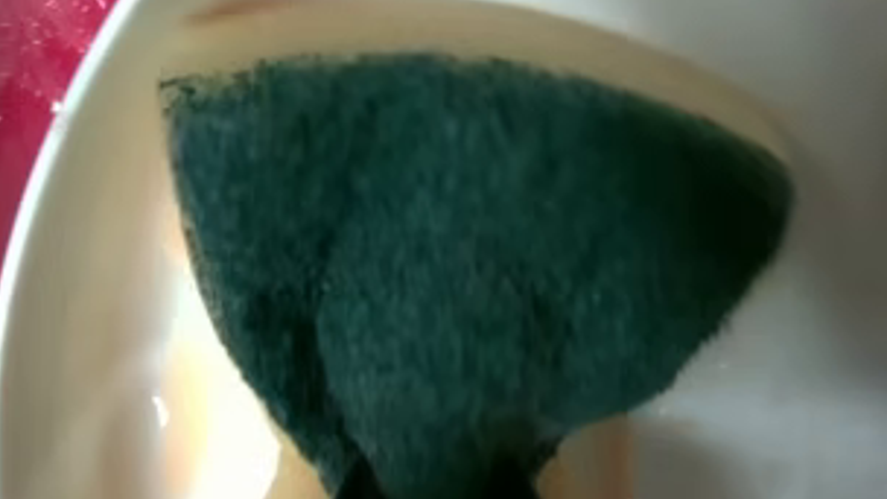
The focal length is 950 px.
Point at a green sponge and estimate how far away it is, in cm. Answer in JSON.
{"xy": [482, 234], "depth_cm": 9.3}
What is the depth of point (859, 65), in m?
0.10
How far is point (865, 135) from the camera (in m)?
0.11
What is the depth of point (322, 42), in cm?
9.6
